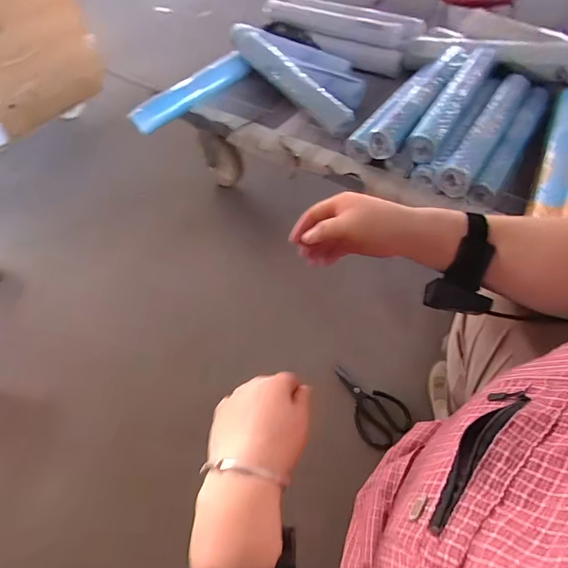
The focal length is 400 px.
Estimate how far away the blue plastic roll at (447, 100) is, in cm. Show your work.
Edges: (486, 47), (413, 161)
Real size ≈ 28.8 cm
Size in the image = √((486 - 413)² + (161 - 47)²) = 135 px
Depth = focal length × real size / size in the image = 400 × 28.8 / 135 = 85.3 cm
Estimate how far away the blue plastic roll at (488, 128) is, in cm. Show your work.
Edges: (520, 74), (445, 195)
Real size ≈ 29.0 cm
Size in the image = √((520 - 445)² + (195 - 74)²) = 142 px
Depth = focal length × real size / size in the image = 400 × 29.0 / 142 = 81.7 cm
